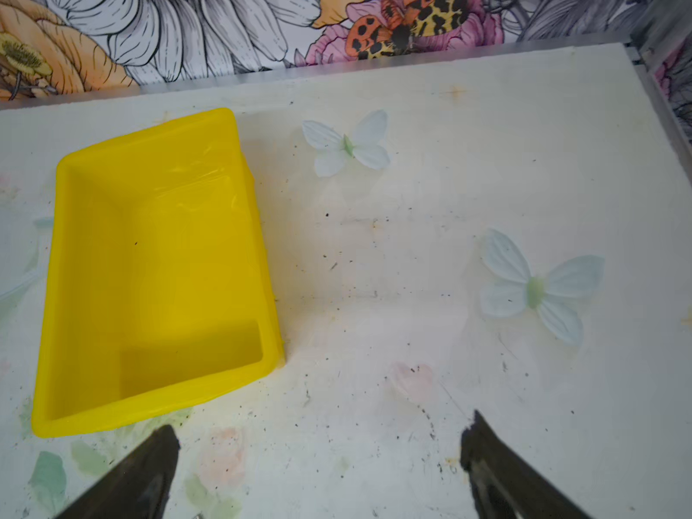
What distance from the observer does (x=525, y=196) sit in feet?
1.053

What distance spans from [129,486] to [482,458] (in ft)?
0.301

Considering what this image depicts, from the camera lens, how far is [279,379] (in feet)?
0.845

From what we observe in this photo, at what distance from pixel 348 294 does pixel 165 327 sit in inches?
7.31

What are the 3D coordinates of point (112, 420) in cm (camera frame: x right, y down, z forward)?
(-15.9, 10.3, 17.9)

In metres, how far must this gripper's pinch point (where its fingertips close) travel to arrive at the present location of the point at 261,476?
0.191

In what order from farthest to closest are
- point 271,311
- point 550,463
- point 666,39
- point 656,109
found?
point 666,39, point 656,109, point 550,463, point 271,311

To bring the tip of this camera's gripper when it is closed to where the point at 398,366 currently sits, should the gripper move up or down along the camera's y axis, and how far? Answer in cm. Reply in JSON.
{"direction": "down", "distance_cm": 3.6}

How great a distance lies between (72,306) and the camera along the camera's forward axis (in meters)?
0.221

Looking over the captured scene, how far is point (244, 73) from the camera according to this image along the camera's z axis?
43.0 cm

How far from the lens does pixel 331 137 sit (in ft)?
1.171

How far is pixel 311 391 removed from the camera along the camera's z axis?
0.254m

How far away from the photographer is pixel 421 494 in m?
0.226

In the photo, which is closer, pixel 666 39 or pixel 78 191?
pixel 78 191

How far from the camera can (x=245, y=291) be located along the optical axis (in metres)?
0.284

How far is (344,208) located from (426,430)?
0.213 m

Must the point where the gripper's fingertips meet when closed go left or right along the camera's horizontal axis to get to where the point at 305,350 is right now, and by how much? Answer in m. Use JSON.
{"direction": "left", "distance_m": 0.029}

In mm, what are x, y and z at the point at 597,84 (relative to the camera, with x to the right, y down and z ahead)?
(287, -188, 371)

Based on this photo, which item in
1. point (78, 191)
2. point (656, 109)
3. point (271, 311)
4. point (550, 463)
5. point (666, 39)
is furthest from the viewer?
point (666, 39)

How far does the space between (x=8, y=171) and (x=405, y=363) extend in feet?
1.824

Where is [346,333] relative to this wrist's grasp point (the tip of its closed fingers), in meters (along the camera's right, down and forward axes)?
(0.008, 0.012, 0.181)

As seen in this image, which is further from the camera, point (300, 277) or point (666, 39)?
point (666, 39)

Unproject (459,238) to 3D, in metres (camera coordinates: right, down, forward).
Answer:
(0.112, -0.019, 0.305)

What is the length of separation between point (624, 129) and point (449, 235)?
0.227m

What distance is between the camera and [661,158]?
33.3 centimetres

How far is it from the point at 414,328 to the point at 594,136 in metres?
0.285

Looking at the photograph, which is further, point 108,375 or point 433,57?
point 433,57
